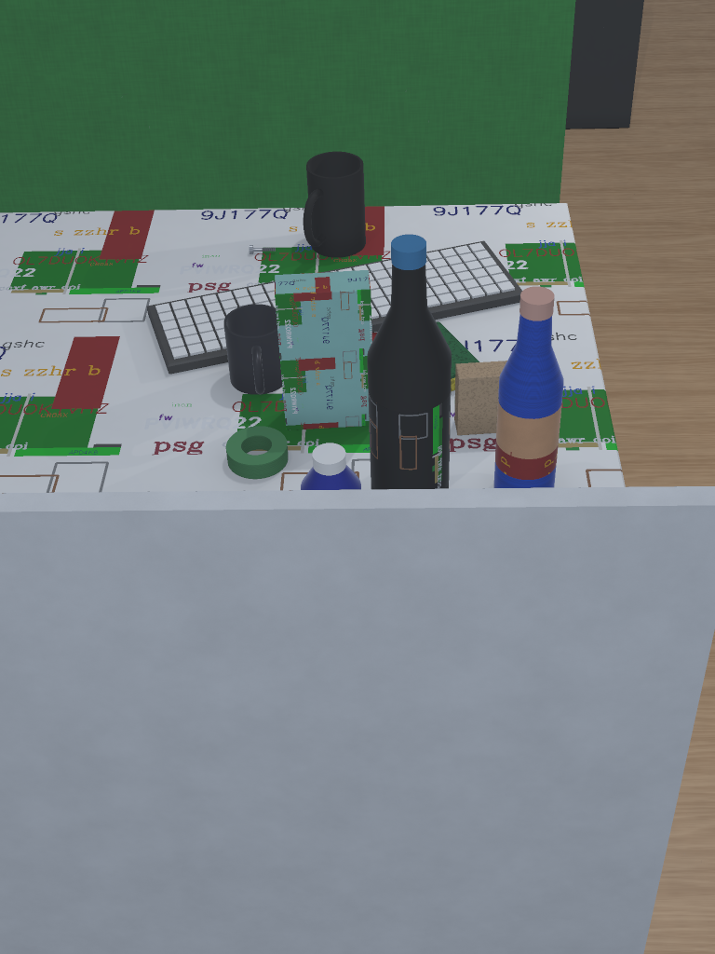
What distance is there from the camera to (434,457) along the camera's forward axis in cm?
121.3

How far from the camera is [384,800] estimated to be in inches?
44.69

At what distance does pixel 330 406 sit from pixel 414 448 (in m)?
0.20

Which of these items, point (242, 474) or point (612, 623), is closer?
point (612, 623)

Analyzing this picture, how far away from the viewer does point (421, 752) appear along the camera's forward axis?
1.09m

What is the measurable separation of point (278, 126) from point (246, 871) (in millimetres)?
1067

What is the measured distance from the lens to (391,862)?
3.928 feet

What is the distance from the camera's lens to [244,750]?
1.09 metres

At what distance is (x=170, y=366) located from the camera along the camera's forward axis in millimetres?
1470

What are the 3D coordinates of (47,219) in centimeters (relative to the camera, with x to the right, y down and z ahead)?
(-41.6, -34.6, 175.4)

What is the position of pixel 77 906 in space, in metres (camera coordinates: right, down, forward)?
(-0.269, 0.413, 1.256)

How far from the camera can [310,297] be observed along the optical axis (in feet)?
4.22

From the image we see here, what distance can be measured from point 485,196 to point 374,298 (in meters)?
0.44

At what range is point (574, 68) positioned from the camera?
3348 millimetres

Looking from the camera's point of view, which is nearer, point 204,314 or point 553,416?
point 553,416

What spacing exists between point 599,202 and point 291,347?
2022 millimetres

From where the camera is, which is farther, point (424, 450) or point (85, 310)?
point (85, 310)

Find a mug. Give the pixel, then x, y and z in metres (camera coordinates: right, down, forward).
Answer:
(335, 204), at (-0.027, -0.335, 1.608)

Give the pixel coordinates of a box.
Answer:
[477, 397]
